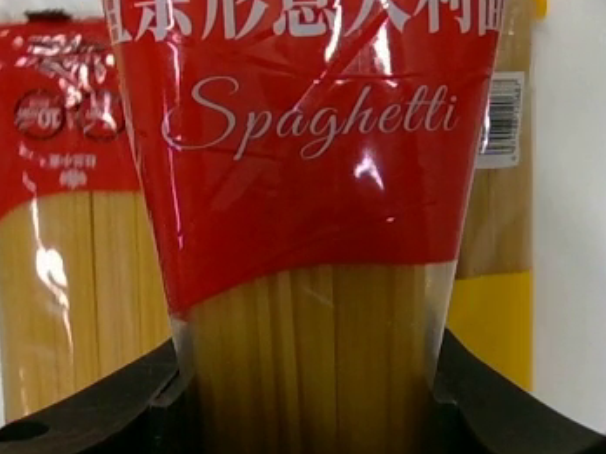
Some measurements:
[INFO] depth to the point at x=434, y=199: 9 centimetres
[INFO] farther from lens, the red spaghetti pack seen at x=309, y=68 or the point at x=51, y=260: the point at x=51, y=260
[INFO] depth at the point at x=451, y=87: 8 centimetres
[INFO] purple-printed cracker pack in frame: NO
